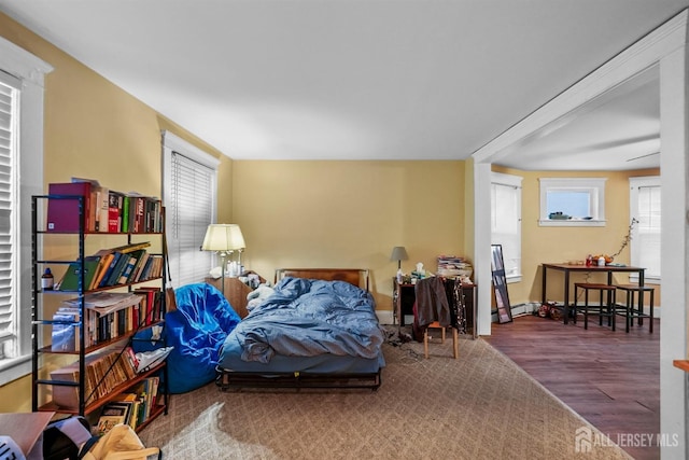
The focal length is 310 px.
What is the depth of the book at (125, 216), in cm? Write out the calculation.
Edges: (127, 195), (124, 233)
Real size ≈ 25.2 cm
Size in the image = √((127 − 124)² + (233 − 195)²) = 38 px
Depth = focal length × real size / size in the image = 310 × 25.2 / 38 = 205.6 cm
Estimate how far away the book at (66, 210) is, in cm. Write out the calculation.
Edges: (69, 182), (69, 233)
Real size ≈ 29.4 cm
Size in the image = 233 − 182 = 51 px
Depth = focal length × real size / size in the image = 310 × 29.4 / 51 = 178.7 cm
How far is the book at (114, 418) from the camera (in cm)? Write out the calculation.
Edges: (97, 423), (131, 408)
Real size ≈ 24.5 cm
Size in the image = √((131 − 97)² + (423 − 408)²) = 37 px
Depth = focal length × real size / size in the image = 310 × 24.5 / 37 = 205.3 cm
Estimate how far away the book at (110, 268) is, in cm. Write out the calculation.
Edges: (115, 254), (98, 287)
Real size ≈ 24.0 cm
Size in the image = √((115 − 98)² + (287 − 254)²) = 37 px
Depth = focal length × real size / size in the image = 310 × 24.0 / 37 = 201.1 cm
